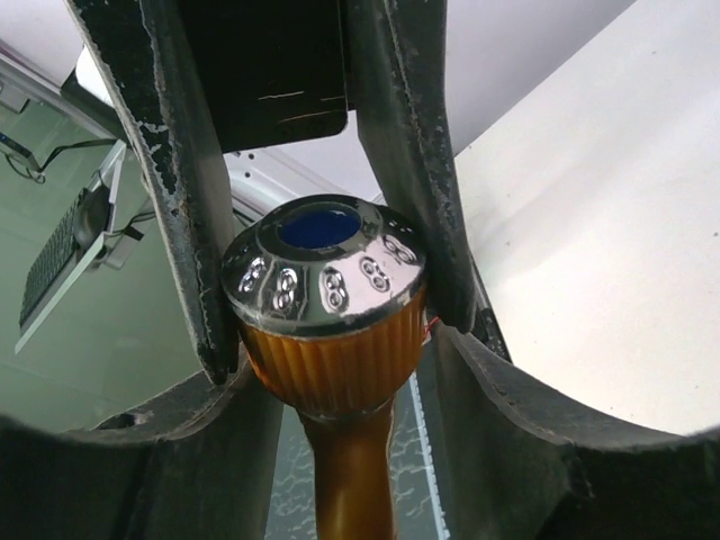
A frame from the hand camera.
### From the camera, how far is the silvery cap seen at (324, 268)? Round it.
0.08 m.

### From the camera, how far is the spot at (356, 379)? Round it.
0.09 m.

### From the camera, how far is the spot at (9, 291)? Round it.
1.32 m.

